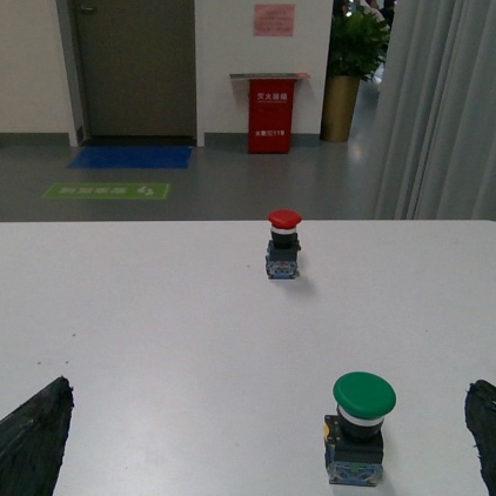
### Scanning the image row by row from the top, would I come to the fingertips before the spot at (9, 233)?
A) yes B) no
B

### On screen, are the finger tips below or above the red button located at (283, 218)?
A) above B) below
B

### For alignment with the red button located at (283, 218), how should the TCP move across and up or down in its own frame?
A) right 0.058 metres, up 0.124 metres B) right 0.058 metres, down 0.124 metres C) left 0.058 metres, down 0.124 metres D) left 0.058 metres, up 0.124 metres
B

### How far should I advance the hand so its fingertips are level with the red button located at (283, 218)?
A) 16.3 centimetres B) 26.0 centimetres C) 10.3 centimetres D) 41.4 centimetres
D

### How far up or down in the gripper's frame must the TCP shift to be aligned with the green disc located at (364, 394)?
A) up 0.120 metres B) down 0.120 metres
B

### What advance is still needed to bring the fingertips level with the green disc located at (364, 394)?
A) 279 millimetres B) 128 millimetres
B

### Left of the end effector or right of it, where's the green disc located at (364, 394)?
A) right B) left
A

